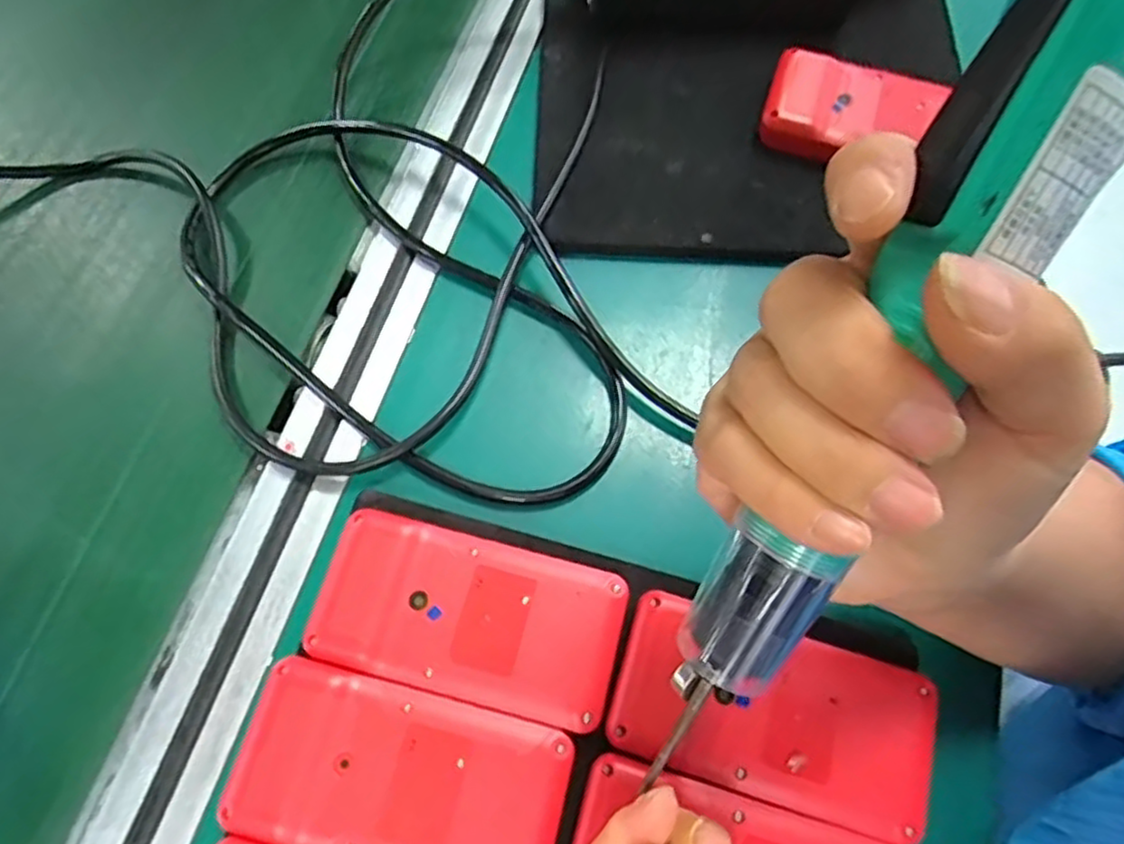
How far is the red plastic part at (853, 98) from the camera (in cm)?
39.6
